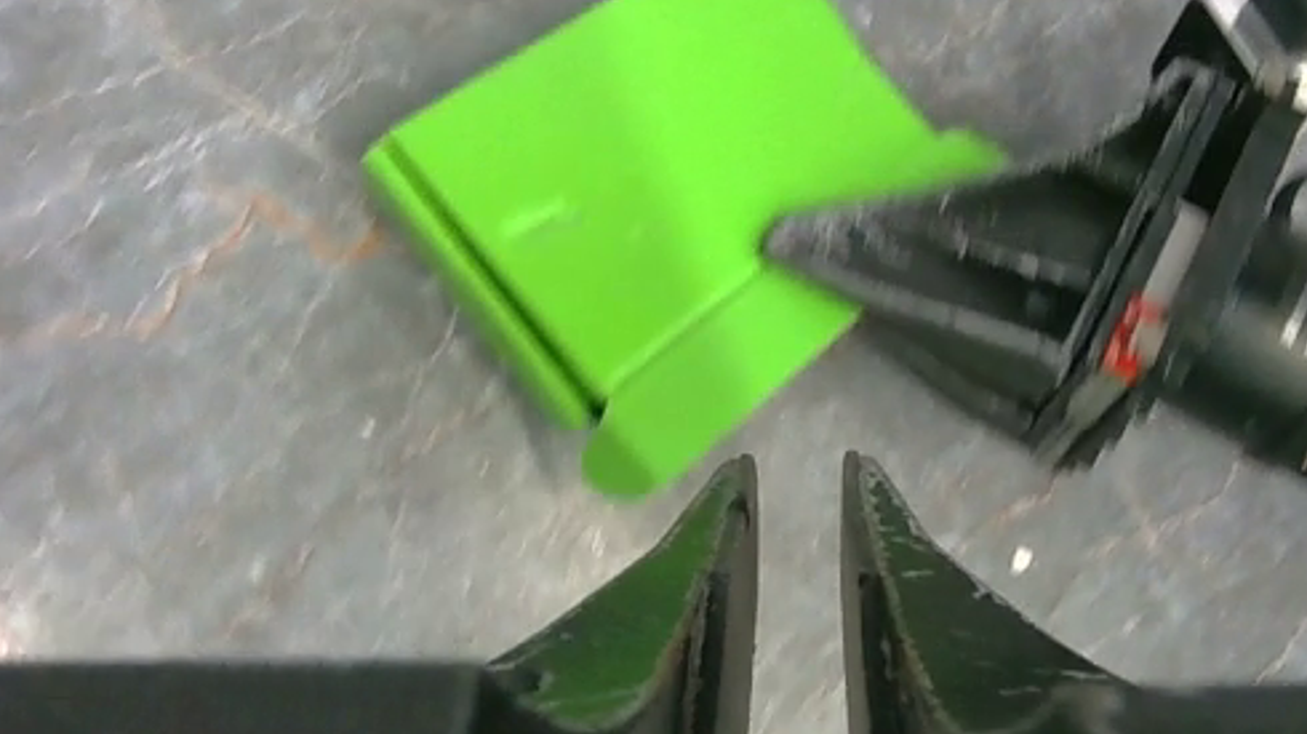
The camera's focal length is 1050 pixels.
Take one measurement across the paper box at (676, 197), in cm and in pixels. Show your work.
Real size ~ 12.5 cm
Opposite edges: (488, 336), (867, 59)
Apparent size = sqrt((867 - 488)**2 + (336 - 59)**2) = 469 px
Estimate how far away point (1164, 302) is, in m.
0.234
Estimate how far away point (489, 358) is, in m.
0.266
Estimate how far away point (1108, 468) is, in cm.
35.6
